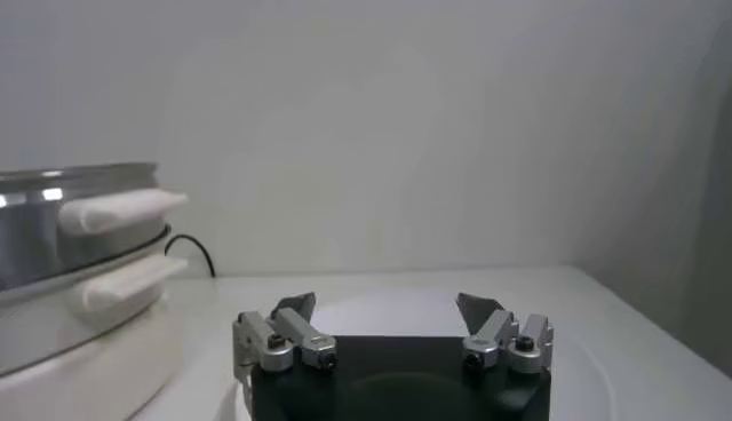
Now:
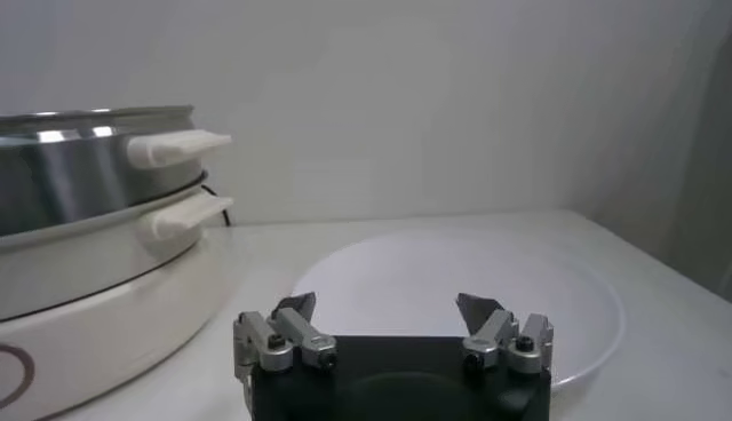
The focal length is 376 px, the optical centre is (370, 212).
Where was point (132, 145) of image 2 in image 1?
[65, 210]
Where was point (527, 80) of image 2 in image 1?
[518, 133]
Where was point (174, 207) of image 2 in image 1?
[116, 273]
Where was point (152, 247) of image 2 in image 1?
[86, 317]
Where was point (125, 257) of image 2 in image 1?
[52, 330]
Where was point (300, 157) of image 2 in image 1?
[285, 208]
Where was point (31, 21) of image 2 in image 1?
[35, 75]
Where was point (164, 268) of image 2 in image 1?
[103, 337]
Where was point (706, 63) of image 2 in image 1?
[706, 117]
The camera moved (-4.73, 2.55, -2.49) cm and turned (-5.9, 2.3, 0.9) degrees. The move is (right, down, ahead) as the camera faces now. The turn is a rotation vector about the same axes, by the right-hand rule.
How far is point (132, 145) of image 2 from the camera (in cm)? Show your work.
In image 1: (65, 210)
Lens distortion: small
With the camera's turn undone = (65, 210) rotated by (5.9, -2.3, -0.9) degrees = (37, 175)
Disparity in x = 37 - 132 = -95 px
Pixels from centre = 37 - 370 = -333 px
Depth = (focal length × move right - pixels from centre × move ahead) / disparity = (376 × (-4.73) - (-333) × (-2.49)) / (-95) = (-1778.48 - 829.17) / (-95) = -2607.65 / (-95) = 27.4 cm
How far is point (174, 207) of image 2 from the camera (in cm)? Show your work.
In image 1: (116, 273)
Lens distortion: small
With the camera's turn undone = (116, 273) rotated by (5.9, -2.3, -0.9) degrees = (97, 239)
Disparity in x = 97 - 174 = -77 px
Pixels from centre = 97 - 370 = -273 px
Depth = (focal length × move right - pixels from centre × move ahead) / disparity = (376 × (-4.73) - (-273) × (-2.49)) / (-77) = (-1778.48 - 679.77) / (-77) = -2458.25 / (-77) = 31.9 cm
